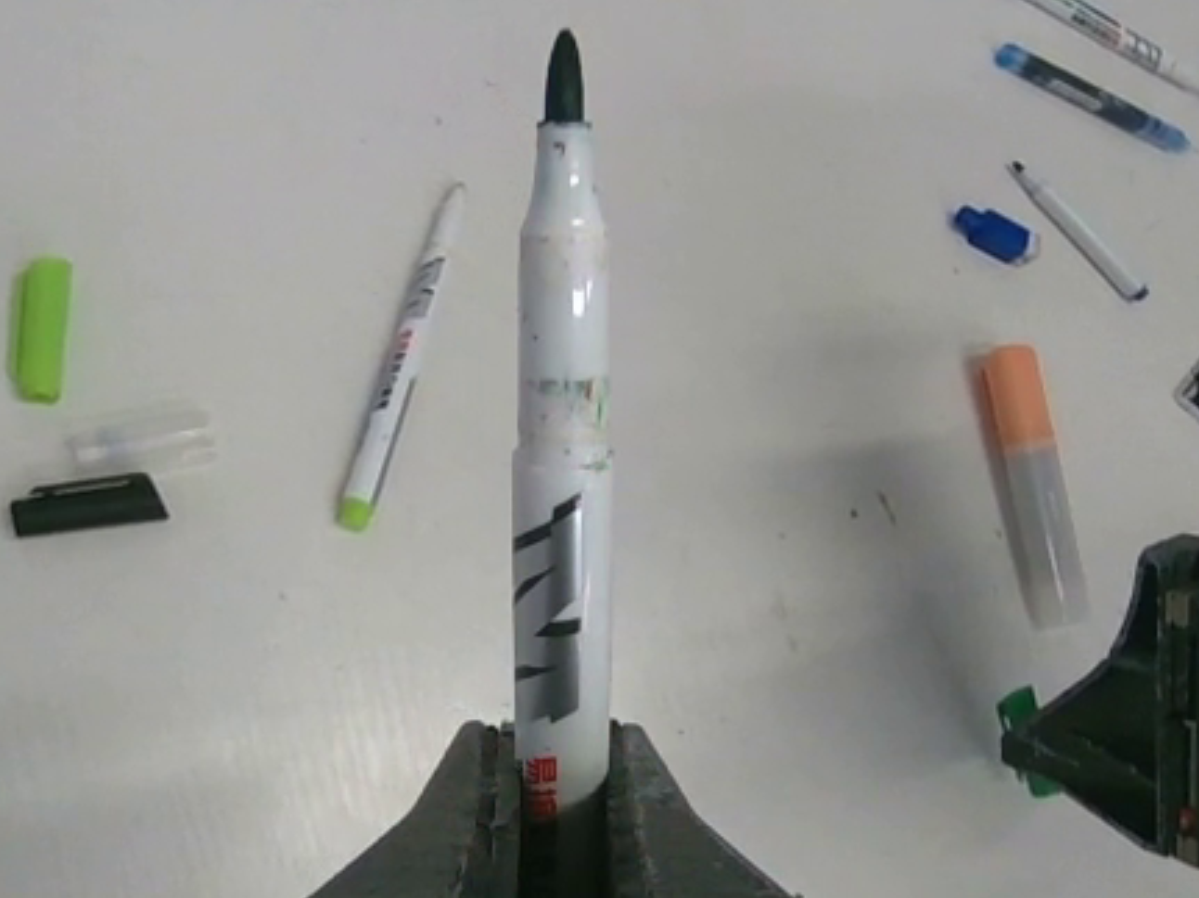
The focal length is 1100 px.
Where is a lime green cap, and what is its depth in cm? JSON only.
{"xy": [45, 290], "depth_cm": 31.6}
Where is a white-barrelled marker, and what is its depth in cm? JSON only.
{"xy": [563, 290], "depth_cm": 9.6}
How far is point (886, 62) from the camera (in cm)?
46.9
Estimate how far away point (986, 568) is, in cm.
44.5
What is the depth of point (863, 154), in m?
0.456
